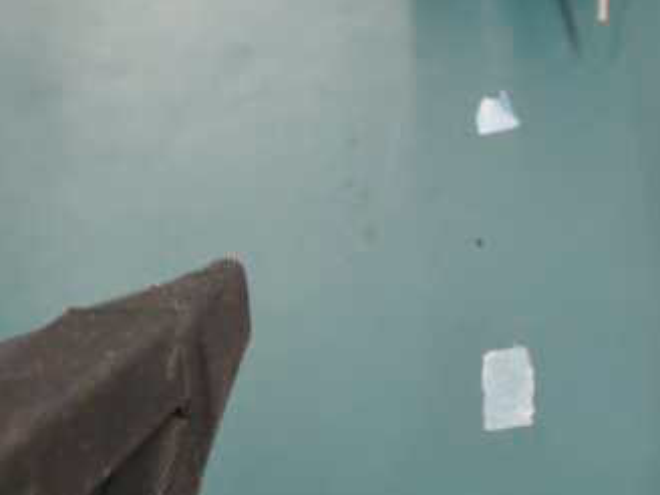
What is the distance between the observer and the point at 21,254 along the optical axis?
291mm

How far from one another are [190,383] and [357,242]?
137 mm

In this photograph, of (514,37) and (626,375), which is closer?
(626,375)

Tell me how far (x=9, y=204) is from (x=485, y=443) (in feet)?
0.403

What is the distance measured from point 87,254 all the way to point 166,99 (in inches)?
1.83

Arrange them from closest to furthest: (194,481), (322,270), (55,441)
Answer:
(55,441)
(194,481)
(322,270)

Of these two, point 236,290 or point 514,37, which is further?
point 514,37

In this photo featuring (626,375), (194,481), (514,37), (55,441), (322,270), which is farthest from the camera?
(514,37)

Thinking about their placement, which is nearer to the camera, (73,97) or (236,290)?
(236,290)

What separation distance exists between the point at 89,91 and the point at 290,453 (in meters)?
0.111

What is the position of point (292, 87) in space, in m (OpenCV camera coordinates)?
(-0.009, -0.038, 0.312)

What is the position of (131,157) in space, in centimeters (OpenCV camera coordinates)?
(-4.6, -2.0, 30.5)

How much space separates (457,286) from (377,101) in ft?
0.184

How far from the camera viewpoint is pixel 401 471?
0.823ft

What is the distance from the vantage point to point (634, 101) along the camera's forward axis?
0.981ft

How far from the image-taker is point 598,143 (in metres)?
0.293

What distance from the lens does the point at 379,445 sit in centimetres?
25.4

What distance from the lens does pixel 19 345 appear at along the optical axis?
132 mm

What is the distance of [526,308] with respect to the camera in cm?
26.9

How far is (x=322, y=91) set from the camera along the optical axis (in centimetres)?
31.1

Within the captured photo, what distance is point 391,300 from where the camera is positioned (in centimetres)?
27.4

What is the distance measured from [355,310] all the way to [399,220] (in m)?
0.025

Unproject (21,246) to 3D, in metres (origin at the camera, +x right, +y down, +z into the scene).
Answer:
(-0.068, 0.000, 0.292)
